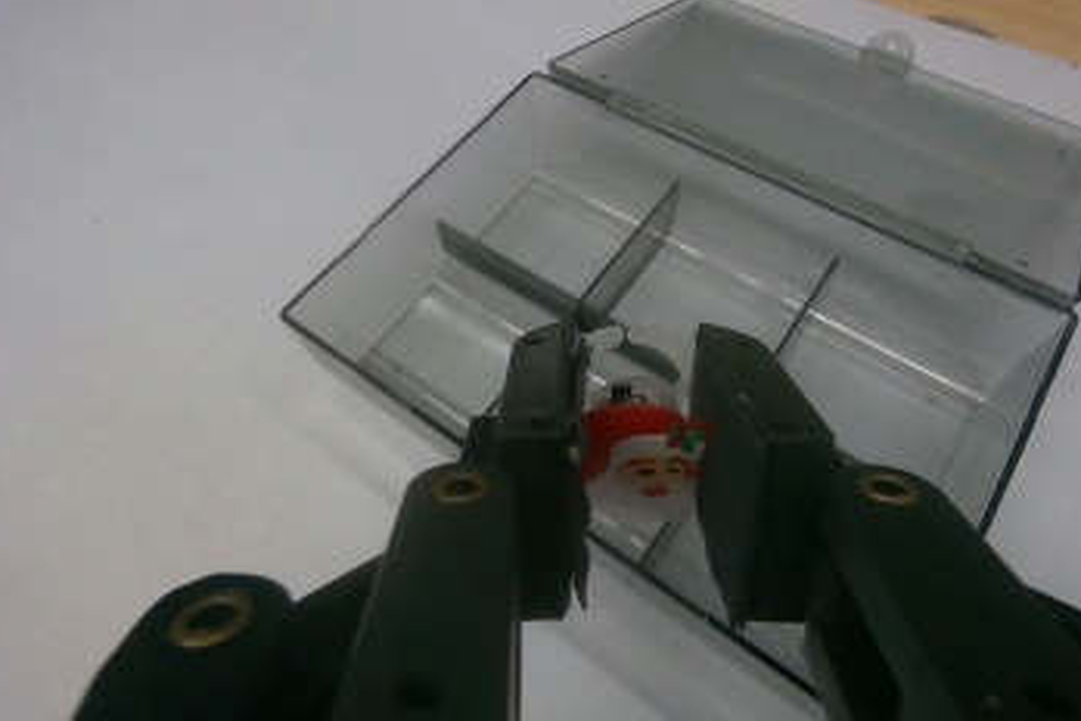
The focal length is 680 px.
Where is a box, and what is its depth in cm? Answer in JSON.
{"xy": [740, 178], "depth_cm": 21.9}
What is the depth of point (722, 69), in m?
0.295
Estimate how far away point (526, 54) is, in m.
0.308
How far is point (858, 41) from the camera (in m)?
0.300
